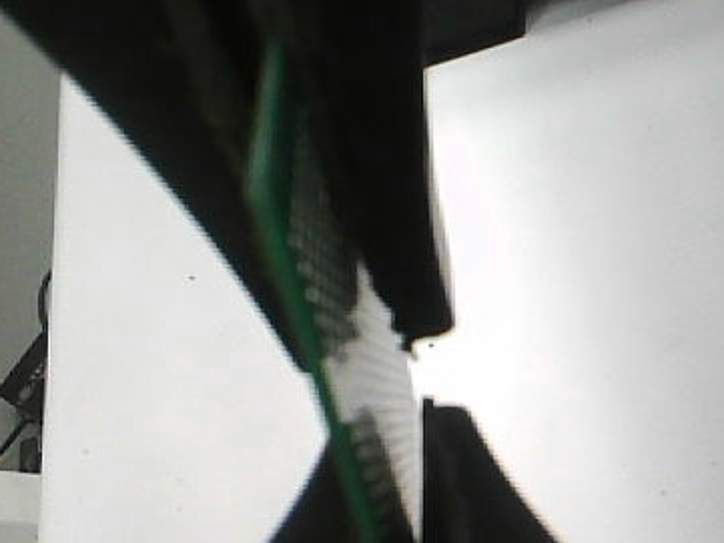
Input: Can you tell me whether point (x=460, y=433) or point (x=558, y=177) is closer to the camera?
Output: point (x=460, y=433)
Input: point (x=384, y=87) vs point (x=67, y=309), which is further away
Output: point (x=67, y=309)
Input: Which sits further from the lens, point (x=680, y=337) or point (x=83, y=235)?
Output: point (x=83, y=235)
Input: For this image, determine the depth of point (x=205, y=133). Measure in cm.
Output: 8.8
